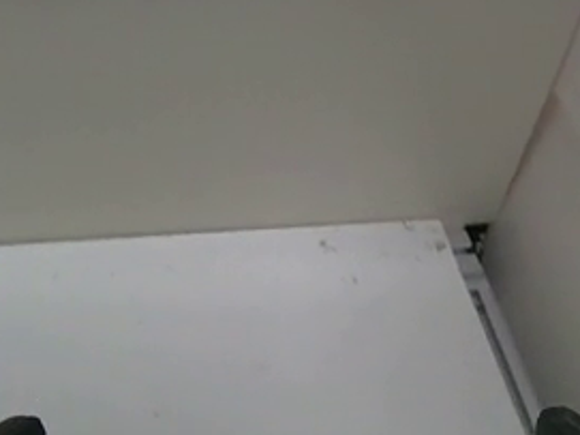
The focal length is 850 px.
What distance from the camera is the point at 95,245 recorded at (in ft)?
2.252

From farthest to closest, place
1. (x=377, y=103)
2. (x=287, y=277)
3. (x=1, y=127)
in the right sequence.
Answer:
1. (x=287, y=277)
2. (x=377, y=103)
3. (x=1, y=127)

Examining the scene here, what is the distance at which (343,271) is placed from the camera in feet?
2.295

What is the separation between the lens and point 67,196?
0.651 m

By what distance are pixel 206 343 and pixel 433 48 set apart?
27.0cm

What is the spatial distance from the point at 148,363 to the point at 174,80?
0.201 meters

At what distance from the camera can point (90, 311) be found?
0.639 m

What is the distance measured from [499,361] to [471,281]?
0.079 meters

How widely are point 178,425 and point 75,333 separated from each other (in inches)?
4.29

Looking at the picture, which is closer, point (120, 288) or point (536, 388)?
point (120, 288)

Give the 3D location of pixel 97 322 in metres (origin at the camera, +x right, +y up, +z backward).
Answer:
(-0.144, -0.079, -0.633)

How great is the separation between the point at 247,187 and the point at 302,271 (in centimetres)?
8.2

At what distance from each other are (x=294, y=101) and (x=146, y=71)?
0.354ft

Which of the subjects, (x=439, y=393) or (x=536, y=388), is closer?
(x=439, y=393)

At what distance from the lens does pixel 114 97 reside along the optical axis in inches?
23.53

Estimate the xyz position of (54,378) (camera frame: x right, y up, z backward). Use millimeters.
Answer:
(-166, -114, -595)

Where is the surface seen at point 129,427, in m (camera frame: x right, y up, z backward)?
(-0.110, -0.145, -0.574)

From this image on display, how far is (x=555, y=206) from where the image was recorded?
67.9cm

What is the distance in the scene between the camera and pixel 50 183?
63.9 cm

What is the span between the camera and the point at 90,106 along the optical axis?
1.964ft

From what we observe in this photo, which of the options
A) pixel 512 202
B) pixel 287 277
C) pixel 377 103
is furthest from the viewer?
pixel 512 202

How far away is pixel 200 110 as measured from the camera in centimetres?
61.8

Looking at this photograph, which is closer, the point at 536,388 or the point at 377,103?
the point at 377,103
